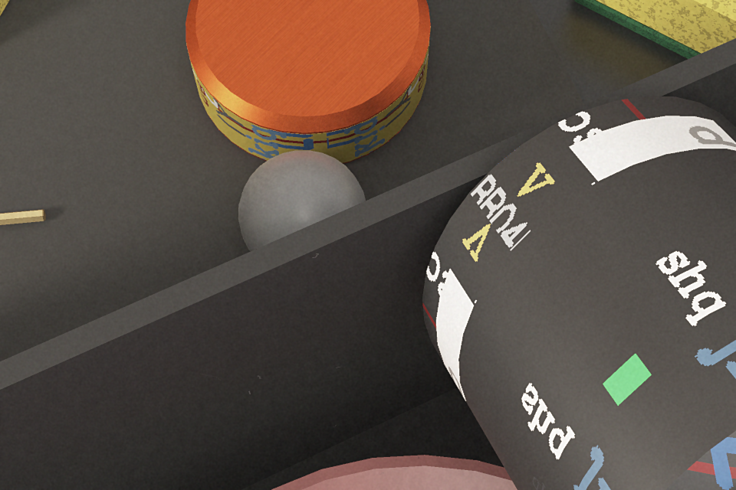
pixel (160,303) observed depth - 23 centimetres
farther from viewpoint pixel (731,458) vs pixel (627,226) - pixel (627,226)
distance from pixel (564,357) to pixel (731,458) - 4 centimetres
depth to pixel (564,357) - 21 centimetres
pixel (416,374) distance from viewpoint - 36 centimetres
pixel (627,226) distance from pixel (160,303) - 9 centimetres
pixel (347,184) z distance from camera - 39 centimetres
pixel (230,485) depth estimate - 38 centimetres
